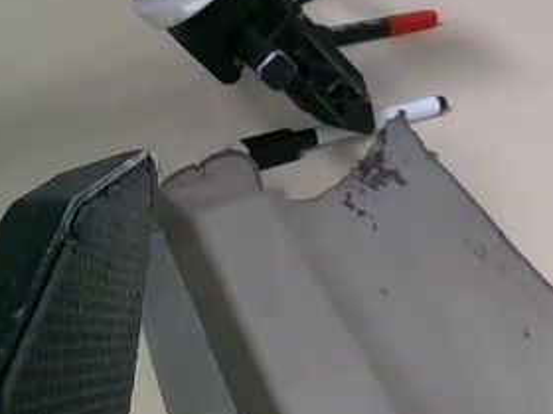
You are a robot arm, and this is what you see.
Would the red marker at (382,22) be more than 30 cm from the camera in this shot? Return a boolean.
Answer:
true
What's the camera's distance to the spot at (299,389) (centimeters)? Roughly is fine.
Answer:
It's roughly 24 cm from the lens.
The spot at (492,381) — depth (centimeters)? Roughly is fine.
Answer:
Roughly 24 cm from the viewpoint.
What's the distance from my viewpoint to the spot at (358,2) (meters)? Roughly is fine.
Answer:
That's 0.47 m.
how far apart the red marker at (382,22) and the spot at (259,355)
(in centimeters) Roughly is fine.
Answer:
About 24 cm, straight-line.
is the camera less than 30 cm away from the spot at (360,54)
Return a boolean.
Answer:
false
